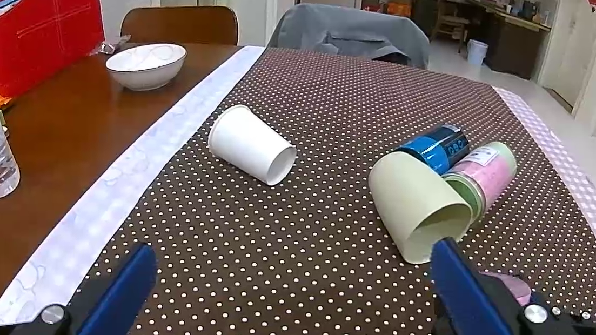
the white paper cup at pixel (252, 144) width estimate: 60 millimeters.
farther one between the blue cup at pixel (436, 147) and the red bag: The red bag.
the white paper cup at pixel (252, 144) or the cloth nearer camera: The cloth.
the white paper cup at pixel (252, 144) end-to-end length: 105 millimeters.
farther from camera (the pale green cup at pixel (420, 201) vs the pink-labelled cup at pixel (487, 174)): The pink-labelled cup.
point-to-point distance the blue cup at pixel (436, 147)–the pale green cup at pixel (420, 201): 115 millimeters.
